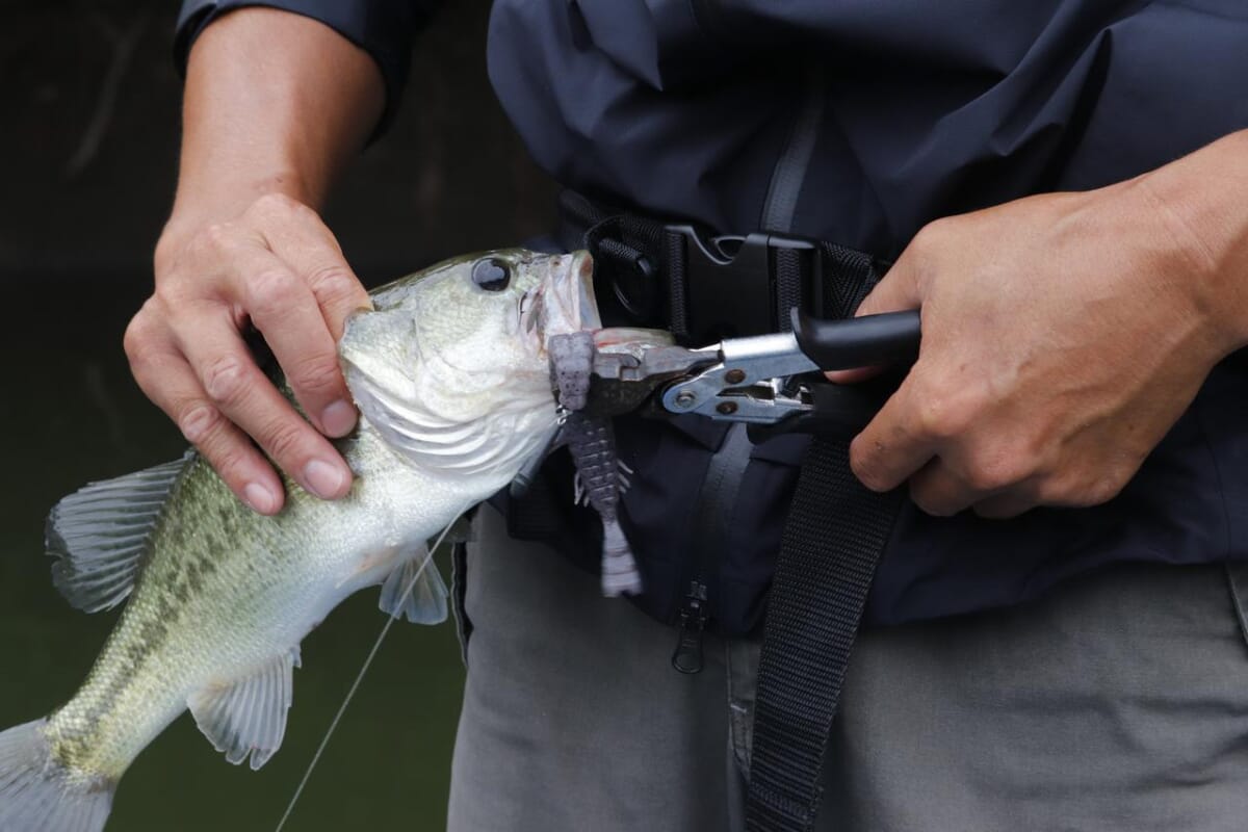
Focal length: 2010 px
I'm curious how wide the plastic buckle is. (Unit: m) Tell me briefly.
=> Best guess: 0.045 m.
